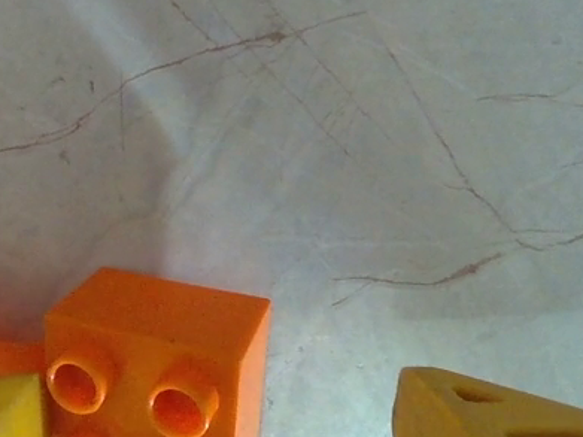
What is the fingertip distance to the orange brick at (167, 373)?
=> I estimate 1.2 cm.
